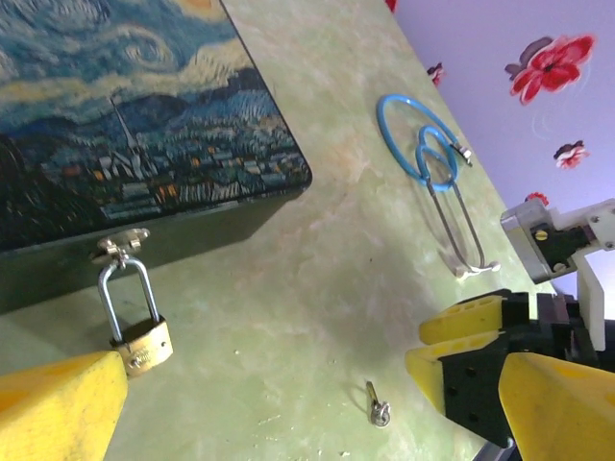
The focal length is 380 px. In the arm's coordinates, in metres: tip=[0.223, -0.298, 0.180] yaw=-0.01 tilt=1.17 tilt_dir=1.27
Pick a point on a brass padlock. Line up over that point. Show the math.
Brass padlock: pixel (139, 344)
Where the gripper would land: (149, 412)
Offset right in the picture ≈ -0.017 m
Offset up in the picture ≈ 0.031 m
Picture right, in the arm's axes = (cos(yaw), sin(yaw)) = (cos(-0.01), sin(-0.01)) = (1.000, -0.010)
Picture up, in the arm's axes = (-sin(yaw), cos(yaw)) = (0.010, 1.000)
Move = offset right × picture right + offset up × picture up = -0.017 × (1.000, -0.010) + 0.031 × (0.010, 1.000) = (-0.017, 0.031) m
New position = tip + move = (0.223, -0.298) + (-0.017, 0.031) = (0.206, -0.267) m
Length of the move = √((-0.017)² + 0.031²) = 0.035 m
Lined up before moving (within 0.02 m)? 0.035 ≥ 0.02, so no
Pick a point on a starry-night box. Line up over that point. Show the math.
Starry-night box: pixel (135, 144)
Where the gripper would land: (149, 412)
Offset right in the picture ≈ -0.053 m
Offset up in the picture ≈ 0.107 m
Picture right, in the arm's axes = (cos(yaw), sin(yaw)) = (cos(-0.01), sin(-0.01)) = (1.000, -0.010)
Picture up, in the arm's axes = (-sin(yaw), cos(yaw)) = (0.010, 1.000)
Move = offset right × picture right + offset up × picture up = -0.053 × (1.000, -0.010) + 0.107 × (0.010, 1.000) = (-0.052, 0.108) m
New position = tip + move = (0.223, -0.298) + (-0.052, 0.108) = (0.171, -0.190) m
Length of the move = √((-0.052)² + 0.108²) = 0.120 m
Lined up before moving (within 0.02 m)? 0.120 ≥ 0.02, so no
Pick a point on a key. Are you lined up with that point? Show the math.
Key: pixel (378, 405)
Where the gripper would land: (149, 412)
Offset right in the picture ≈ 0.173 m
Offset up in the picture ≈ 0.020 m
Picture right, in the arm's axes = (cos(yaw), sin(yaw)) = (cos(-0.01), sin(-0.01)) = (1.000, -0.010)
Picture up, in the arm's axes = (-sin(yaw), cos(yaw)) = (0.010, 1.000)
Move = offset right × picture right + offset up × picture up = 0.173 × (1.000, -0.010) + 0.020 × (0.010, 1.000) = (0.173, 0.018) m
New position = tip + move = (0.223, -0.298) + (0.173, 0.018) = (0.396, -0.280) m
Length of the move = √(0.173² + 0.018²) = 0.174 m
Lined up (within 0.02 m)? 0.174 ≥ 0.02, so no
